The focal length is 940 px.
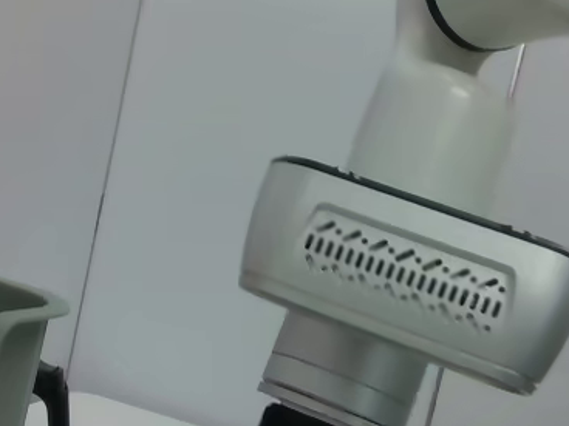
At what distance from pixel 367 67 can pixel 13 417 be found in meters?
0.66

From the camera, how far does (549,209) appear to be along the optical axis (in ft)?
3.00

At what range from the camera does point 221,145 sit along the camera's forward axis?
3.254 ft

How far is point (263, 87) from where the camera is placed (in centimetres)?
98.2

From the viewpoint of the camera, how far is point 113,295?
1.02m

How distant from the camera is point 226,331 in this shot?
0.99 metres

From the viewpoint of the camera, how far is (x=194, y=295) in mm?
997

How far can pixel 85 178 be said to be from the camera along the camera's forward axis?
939 mm

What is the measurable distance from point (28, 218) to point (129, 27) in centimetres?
23.9

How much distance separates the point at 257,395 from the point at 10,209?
0.33 metres

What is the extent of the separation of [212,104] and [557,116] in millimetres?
341

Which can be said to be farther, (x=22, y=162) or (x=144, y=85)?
(x=144, y=85)

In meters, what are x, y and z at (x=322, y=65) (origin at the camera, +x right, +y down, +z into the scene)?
(0.038, -0.149, 0.969)

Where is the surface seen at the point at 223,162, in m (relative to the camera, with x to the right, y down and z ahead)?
(-0.064, -0.053, 0.991)

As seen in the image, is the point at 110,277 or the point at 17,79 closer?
the point at 17,79

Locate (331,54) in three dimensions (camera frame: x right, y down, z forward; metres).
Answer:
(0.047, -0.159, 0.967)

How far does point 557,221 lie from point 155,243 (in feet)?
1.34

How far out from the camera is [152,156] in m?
1.01

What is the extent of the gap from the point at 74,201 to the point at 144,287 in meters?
0.14

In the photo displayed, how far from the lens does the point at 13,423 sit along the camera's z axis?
1.201 ft
